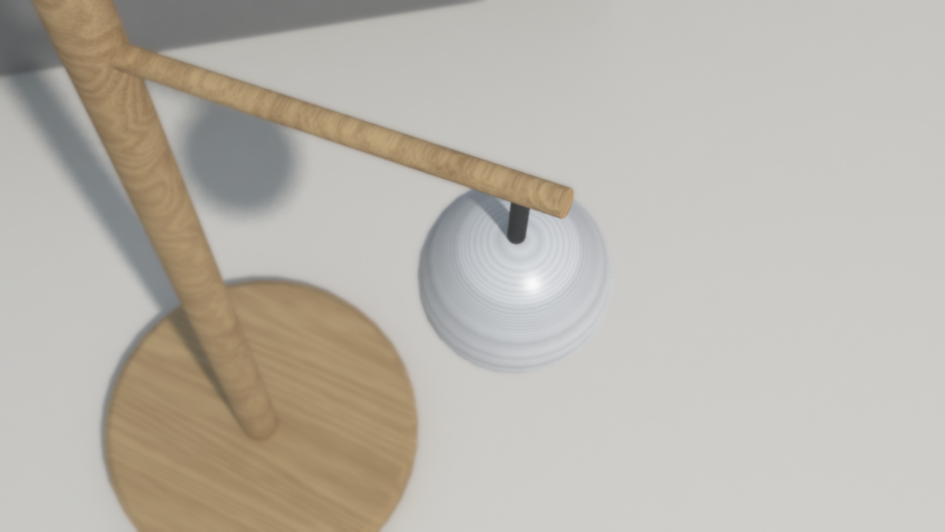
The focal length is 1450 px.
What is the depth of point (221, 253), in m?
0.576
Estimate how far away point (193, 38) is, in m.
0.602
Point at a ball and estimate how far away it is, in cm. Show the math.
Position in the image: (513, 284)
Edges: (417, 275), (611, 292)
Span in pixels = √((611 - 417)² + (292 - 275)²) = 195 px
Real span ≈ 3.7 cm
Depth = focal length · real span / span in pixels = 1450 · 3.7 / 195 = 27.5 cm
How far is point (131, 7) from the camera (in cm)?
57.3
